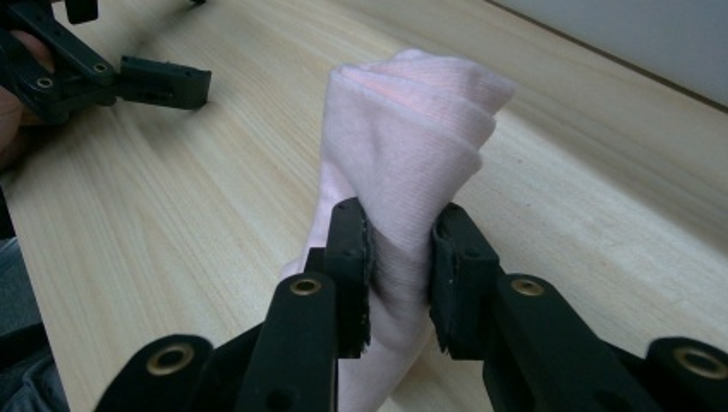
The surface at (95, 328) — depth? Round it. Use a full sentence. -> In this image, the depth of the surface at (95, 328) is roughly 7 in.
Camera-to-surface at (344, 35) range? Round it. Use a full sentence. -> The z-distance from the camera to the surface at (344, 35) is 8 in.
What is the depth value of the surface at (239, 251)? Round it. Use a full sentence. -> The camera's distance to the surface at (239, 251) comes out to 6 in.
Tell me the distance between the camera and the surface at (412, 169). Round it. Use a full sentence. -> The estimated depth of the surface at (412, 169) from the camera is 3 in.
